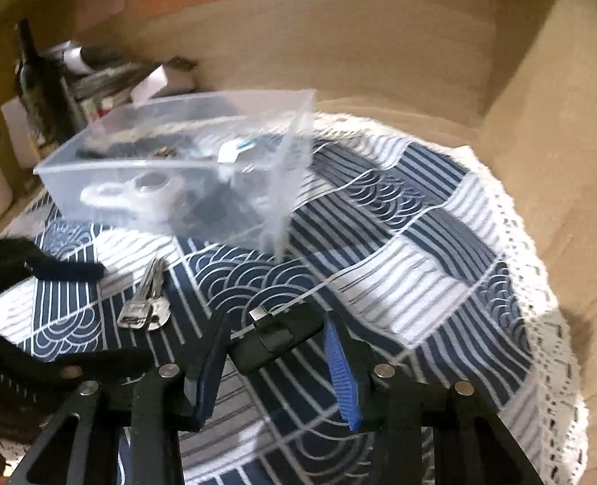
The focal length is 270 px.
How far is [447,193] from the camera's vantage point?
0.245 m

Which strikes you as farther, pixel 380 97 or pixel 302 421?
pixel 380 97

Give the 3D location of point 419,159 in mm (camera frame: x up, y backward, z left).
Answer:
(90, -268, -132)

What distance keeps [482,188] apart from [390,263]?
151 millimetres

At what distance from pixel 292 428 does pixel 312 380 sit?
31mm

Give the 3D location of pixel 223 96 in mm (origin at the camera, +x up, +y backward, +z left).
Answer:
(158, -259, 77)

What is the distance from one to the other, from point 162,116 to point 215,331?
311 millimetres

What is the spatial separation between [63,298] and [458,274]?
30.6 cm

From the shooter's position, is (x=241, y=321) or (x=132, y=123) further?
(x=132, y=123)

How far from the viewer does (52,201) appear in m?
0.256

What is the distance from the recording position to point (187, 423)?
5.9 cm

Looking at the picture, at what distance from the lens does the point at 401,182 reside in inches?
10.02

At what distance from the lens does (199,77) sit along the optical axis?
0.353m

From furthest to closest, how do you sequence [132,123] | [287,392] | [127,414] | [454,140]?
[454,140]
[132,123]
[287,392]
[127,414]

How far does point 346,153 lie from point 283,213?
16.6 centimetres

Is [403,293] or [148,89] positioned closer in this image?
[403,293]

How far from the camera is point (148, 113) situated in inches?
11.27

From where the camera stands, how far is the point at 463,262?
18.5 cm

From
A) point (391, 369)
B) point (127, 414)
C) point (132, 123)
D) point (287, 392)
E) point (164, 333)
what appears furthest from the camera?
point (132, 123)

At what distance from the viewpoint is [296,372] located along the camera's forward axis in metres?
0.132

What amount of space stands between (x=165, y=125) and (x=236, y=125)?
0.100 metres

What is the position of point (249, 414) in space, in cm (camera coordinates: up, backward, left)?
(-8.4, -11.4, 2.2)

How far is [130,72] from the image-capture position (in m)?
0.292
